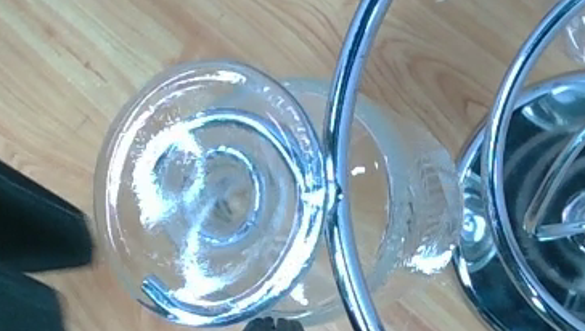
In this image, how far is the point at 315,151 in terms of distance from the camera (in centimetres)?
13.8

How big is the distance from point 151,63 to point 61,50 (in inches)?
2.72

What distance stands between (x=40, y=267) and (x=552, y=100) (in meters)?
0.25

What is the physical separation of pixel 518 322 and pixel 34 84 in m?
0.34

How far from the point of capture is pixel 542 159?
1.057 feet

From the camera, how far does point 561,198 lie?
31.8cm

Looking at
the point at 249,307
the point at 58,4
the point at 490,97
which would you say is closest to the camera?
the point at 249,307

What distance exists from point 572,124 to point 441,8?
9.7 centimetres

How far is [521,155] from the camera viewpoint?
326mm

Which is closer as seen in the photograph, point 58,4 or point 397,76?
point 397,76

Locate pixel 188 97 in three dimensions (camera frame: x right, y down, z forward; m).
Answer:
(-0.022, -0.014, 0.148)

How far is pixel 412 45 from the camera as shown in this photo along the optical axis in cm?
37.8

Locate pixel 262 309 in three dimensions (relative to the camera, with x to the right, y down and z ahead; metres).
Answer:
(-0.006, 0.029, 0.137)

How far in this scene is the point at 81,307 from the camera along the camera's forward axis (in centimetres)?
43.7

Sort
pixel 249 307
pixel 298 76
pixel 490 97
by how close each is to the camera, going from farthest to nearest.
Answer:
pixel 298 76 → pixel 490 97 → pixel 249 307

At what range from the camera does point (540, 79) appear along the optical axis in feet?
1.14

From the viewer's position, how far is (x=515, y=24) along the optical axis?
35.9cm

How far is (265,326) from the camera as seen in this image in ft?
0.44

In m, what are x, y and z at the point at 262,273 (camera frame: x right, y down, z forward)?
(-0.006, 0.022, 0.137)

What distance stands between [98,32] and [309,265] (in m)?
0.35

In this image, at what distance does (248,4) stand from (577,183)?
0.21 m
